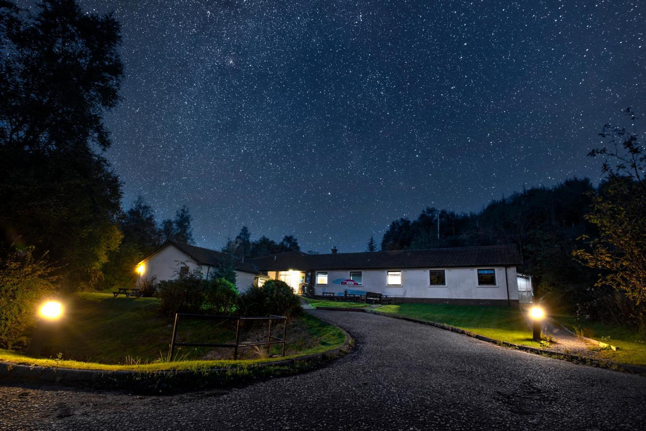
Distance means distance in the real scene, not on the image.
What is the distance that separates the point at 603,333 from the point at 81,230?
957 inches

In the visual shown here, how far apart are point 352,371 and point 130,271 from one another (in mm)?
38546

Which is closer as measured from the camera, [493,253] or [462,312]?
[462,312]

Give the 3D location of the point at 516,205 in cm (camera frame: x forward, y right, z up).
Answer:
(5894, 3969, 205)

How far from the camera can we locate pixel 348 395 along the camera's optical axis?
4.16m

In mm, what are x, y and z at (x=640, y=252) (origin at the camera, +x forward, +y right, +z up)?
(8273, 9140, -1059)

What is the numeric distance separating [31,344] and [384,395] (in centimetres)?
954

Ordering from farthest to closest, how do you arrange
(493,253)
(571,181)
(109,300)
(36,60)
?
(571,181)
(493,253)
(109,300)
(36,60)

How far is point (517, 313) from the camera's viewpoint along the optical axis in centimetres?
1664

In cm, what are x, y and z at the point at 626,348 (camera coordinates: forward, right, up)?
(810, 855, -376)

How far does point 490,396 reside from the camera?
4262 millimetres

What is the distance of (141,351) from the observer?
10969 mm

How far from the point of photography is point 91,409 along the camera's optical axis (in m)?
3.34

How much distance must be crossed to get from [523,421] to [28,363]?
7.16 metres

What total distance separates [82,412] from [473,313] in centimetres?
1848

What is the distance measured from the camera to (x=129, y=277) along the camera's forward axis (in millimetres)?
35344

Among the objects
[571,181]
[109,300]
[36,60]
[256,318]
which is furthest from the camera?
[571,181]

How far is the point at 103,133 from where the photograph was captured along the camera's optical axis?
18.2 m

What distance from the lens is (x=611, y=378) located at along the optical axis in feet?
18.4

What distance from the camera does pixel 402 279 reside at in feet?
84.9

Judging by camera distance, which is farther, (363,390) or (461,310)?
(461,310)

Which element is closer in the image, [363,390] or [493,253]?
[363,390]

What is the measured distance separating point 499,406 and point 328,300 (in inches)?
946
